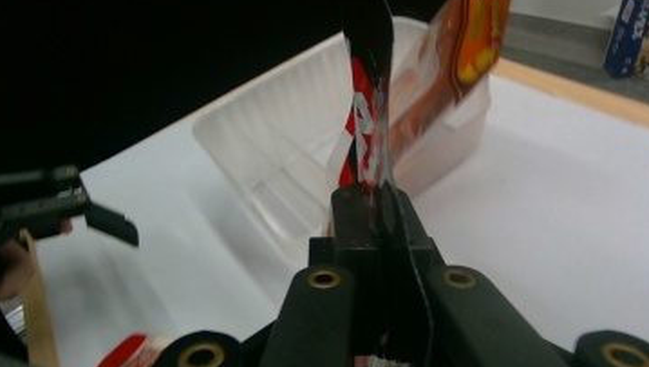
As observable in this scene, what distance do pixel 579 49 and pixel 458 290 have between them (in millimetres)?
1824

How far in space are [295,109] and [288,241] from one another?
5.14 inches

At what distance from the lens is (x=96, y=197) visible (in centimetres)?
44.1

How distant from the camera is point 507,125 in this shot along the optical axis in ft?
1.255

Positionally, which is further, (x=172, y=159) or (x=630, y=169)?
(x=172, y=159)

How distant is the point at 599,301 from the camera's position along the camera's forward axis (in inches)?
9.84

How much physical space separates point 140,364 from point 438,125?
26.3 cm

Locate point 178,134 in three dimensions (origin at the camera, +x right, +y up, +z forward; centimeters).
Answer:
(-18.3, 6.1, 49.7)

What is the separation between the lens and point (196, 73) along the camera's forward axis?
3.633 feet

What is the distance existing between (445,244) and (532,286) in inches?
2.61

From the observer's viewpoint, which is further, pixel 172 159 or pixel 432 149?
pixel 172 159

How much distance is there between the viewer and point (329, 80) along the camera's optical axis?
394mm

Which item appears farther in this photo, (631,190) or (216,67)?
(216,67)

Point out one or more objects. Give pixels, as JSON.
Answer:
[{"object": "clear plastic container", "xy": [282, 158]}]

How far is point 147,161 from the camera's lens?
46.9cm

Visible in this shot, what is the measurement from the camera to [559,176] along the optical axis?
12.87 inches

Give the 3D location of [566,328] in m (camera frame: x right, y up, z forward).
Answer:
(0.154, -0.092, 0.243)

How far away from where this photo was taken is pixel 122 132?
3.352 feet
